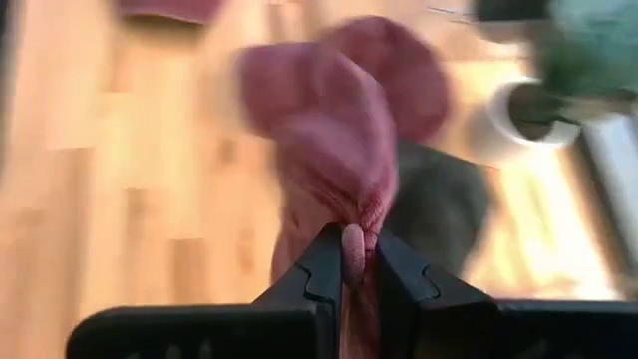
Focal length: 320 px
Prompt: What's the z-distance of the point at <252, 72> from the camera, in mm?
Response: Around 374 millimetres.

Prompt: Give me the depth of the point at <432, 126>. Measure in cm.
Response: I'd estimate 38.4 centimetres.

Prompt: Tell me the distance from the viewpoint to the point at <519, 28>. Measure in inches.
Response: 19.0 inches.

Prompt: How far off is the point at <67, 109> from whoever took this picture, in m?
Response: It's 0.381 metres away.

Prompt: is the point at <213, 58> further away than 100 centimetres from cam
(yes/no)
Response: no

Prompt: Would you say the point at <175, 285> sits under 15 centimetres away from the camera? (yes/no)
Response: no

